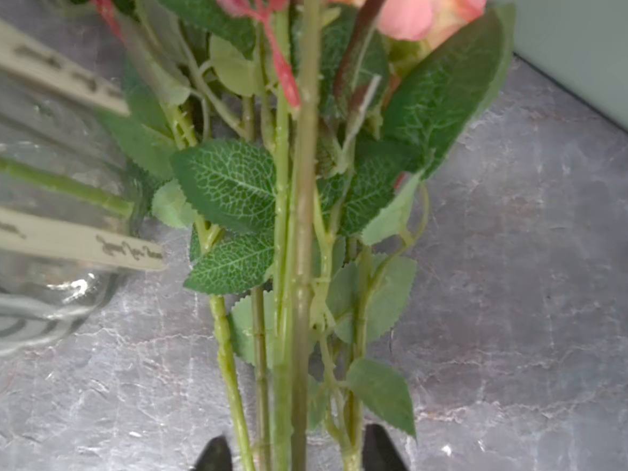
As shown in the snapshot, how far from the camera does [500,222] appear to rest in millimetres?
170

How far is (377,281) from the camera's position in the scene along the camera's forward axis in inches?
5.53

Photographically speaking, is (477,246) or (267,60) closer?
(267,60)

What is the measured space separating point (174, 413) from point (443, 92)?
0.499 ft

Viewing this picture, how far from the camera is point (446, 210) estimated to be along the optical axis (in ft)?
0.557

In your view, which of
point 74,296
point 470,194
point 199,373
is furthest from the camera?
point 470,194

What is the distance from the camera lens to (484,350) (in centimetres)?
16.0

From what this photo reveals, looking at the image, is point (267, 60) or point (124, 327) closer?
point (267, 60)

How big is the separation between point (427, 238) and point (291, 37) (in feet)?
0.335

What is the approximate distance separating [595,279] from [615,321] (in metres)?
0.019

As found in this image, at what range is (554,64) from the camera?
0.560 feet

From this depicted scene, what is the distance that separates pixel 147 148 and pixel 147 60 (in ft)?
0.095

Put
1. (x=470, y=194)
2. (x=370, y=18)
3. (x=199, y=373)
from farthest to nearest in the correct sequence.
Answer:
(x=470, y=194) > (x=199, y=373) > (x=370, y=18)

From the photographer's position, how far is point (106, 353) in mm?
149

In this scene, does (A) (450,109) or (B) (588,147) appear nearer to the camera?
(A) (450,109)

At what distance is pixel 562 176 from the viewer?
176 mm

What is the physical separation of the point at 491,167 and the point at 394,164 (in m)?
0.086

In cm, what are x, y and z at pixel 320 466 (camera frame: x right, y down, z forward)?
(0.3, 9.1, 14.7)

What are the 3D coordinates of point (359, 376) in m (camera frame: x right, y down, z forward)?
(0.016, 0.046, 0.124)

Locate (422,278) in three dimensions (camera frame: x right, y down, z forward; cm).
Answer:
(4.8, 1.8, 16.4)

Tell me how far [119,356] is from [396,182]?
132mm

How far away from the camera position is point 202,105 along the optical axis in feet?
0.453

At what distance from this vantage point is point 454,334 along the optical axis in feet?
0.526
